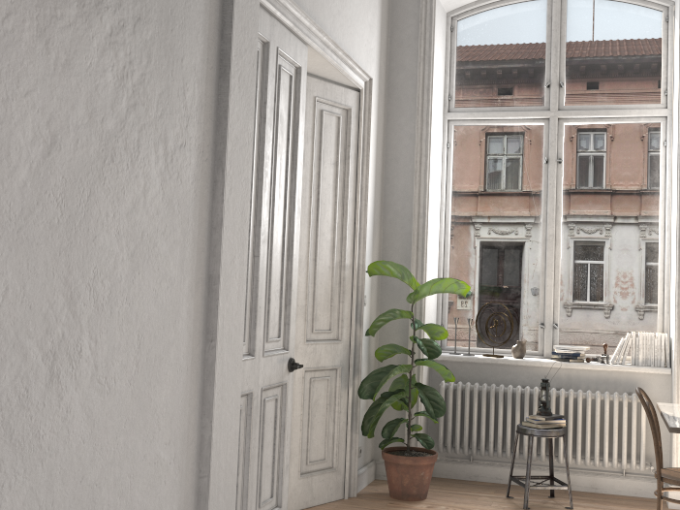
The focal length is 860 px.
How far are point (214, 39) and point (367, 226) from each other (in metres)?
2.71

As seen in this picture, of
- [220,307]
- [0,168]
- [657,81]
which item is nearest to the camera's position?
[0,168]

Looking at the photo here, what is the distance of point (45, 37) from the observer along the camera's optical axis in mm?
2627

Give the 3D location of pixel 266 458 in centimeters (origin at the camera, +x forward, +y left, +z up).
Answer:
(459, 39, -107)

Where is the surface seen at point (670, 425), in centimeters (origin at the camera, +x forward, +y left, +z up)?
(446, -173, -89)

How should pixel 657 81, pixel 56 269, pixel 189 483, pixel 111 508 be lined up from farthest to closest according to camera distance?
pixel 657 81
pixel 189 483
pixel 111 508
pixel 56 269

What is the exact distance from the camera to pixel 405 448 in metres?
6.20

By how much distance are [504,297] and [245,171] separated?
10.9 feet

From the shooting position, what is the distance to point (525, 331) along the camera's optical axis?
678 cm

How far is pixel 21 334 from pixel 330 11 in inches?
131

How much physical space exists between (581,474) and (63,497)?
4532mm

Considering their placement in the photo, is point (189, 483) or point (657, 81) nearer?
point (189, 483)

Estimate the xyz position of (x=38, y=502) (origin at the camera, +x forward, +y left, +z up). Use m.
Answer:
(2.68, 0.92, -0.76)

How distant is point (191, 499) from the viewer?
3.67 metres

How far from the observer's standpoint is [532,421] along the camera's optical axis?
596 cm

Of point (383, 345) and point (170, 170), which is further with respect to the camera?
point (383, 345)

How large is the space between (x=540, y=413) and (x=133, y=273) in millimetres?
3706

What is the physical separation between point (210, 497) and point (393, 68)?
12.9 ft

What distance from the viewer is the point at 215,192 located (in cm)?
378

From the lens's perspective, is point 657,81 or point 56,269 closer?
point 56,269

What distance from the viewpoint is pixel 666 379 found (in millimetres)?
6231

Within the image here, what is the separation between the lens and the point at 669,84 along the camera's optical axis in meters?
6.50

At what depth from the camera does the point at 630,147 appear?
6.61 metres
